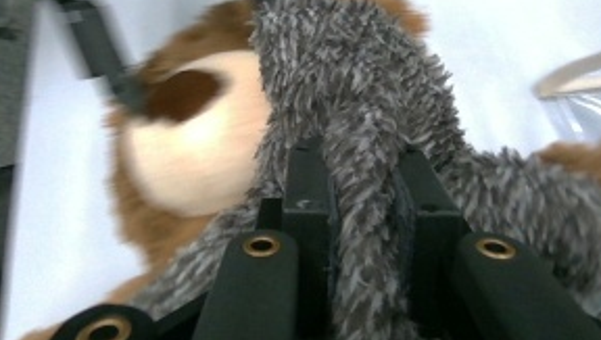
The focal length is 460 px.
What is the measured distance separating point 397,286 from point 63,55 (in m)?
0.28

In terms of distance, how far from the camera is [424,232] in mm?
73

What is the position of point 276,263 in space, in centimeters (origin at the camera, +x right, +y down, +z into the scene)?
(-0.3, 1.3, 6.5)

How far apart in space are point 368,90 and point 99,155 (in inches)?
7.63

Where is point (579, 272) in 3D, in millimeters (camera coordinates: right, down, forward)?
(54, 20, 87)

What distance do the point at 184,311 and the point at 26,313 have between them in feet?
0.61

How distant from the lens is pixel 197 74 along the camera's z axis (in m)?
0.14

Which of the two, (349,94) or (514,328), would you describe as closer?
(514,328)

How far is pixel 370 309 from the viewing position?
0.07 metres

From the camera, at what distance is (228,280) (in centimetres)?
6.2

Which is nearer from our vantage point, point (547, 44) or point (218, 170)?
point (218, 170)

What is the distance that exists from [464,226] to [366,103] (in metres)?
0.04

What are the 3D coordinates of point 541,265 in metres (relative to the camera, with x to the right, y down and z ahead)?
(0.034, 0.013, 0.064)

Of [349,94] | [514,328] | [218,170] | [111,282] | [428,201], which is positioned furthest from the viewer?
[111,282]

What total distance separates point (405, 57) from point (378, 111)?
1.41 inches

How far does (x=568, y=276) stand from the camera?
8.8 cm

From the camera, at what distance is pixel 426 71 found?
0.12 metres

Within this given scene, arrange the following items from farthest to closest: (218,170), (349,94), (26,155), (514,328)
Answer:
1. (26,155)
2. (218,170)
3. (349,94)
4. (514,328)

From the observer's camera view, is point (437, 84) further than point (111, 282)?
No

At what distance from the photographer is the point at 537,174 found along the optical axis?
9.2 centimetres

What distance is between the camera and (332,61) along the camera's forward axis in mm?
115

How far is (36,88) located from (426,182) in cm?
26.7

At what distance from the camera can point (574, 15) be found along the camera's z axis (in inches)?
12.14
